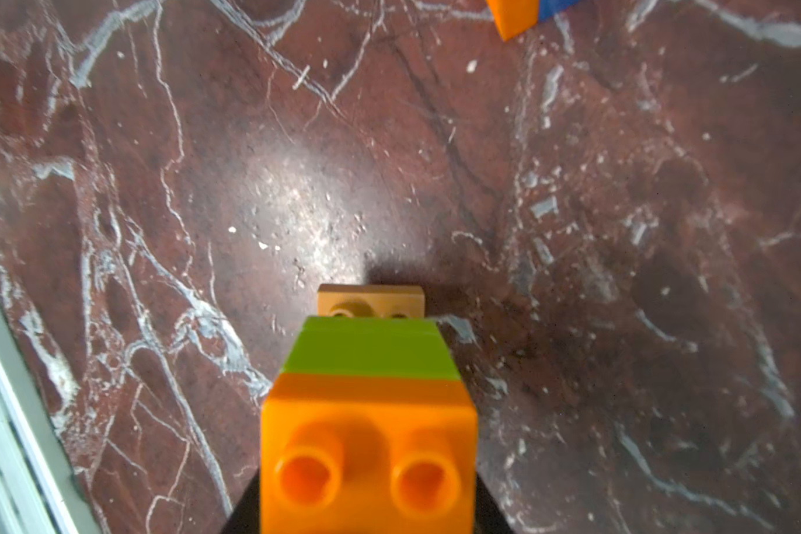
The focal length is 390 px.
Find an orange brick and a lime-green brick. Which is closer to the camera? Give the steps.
Orange brick: at (370, 445), depth ≈ 5.7 cm
Lime-green brick: at (362, 336), depth ≈ 8.2 cm
Comparison: 5.7 < 8.2
Answer: orange brick
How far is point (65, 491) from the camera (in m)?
0.217
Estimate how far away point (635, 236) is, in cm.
10.6
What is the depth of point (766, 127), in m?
0.094
